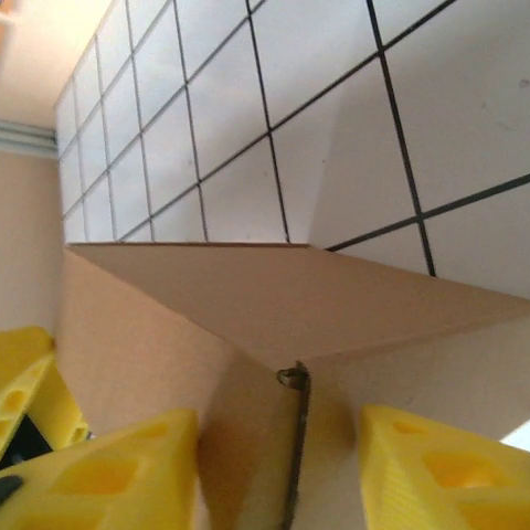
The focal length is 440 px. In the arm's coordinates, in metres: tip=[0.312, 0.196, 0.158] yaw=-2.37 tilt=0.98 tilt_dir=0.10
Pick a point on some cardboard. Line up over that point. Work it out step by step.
Cardboard: at (170, 326)
Going straight down, the gripper lands at: (278, 430)
Gap right in the picture ≈ -0.029 m
Gap up in the picture ≈ 0.022 m
Picture right, in the arm's axes = (cos(yaw), sin(yaw)) = (cos(-2.37), sin(-2.37)) = (-0.717, -0.697)
Picture up, in the arm's axes = (-sin(yaw), cos(yaw)) = (0.697, -0.717)
Move = gap right × picture right + gap up × picture up = -0.029 × (-0.717, -0.697) + 0.022 × (0.697, -0.717) = (0.036, 0.004) m
Goal = tip + move = (0.312, 0.196) + (0.036, 0.004) = (0.348, 0.200) m
Distance to move = √(0.036² + 0.004²) = 0.036 m
Already lined up (within 0.02 m)? 0.036 ≥ 0.02, so no
